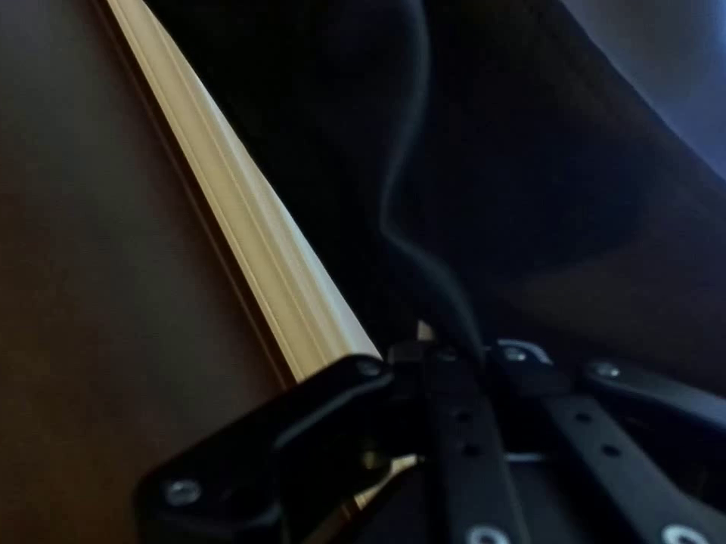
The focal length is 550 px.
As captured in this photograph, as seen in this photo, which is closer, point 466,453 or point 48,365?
point 466,453

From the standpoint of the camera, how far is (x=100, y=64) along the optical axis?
0.500 m

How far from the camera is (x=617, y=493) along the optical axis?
78 millimetres

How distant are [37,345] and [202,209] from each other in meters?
0.184

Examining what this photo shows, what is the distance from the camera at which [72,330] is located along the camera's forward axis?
396 mm

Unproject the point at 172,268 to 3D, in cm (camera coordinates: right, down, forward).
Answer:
(-16.3, -0.3, 46.7)

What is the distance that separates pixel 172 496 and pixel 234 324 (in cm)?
41.2

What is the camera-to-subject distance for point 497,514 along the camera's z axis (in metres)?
0.073

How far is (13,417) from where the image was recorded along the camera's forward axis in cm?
35.1

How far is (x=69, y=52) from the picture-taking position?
48.5 centimetres

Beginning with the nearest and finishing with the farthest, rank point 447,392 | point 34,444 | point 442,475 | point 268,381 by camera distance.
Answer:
point 442,475 < point 447,392 < point 34,444 < point 268,381

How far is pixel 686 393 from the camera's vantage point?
114 millimetres

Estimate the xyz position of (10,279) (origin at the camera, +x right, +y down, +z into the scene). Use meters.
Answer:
(-0.248, 0.006, 0.382)

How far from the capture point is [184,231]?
488mm

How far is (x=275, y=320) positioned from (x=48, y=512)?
0.216 meters

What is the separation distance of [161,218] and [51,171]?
91 mm

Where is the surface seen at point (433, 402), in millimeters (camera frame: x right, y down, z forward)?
(13, 24, 104)

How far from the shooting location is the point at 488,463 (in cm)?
8.5

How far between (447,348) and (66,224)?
1.264 ft

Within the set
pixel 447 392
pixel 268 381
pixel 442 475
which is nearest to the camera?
pixel 442 475

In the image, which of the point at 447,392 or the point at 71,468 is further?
the point at 71,468

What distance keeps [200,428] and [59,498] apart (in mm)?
108

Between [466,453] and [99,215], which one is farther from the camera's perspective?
[99,215]
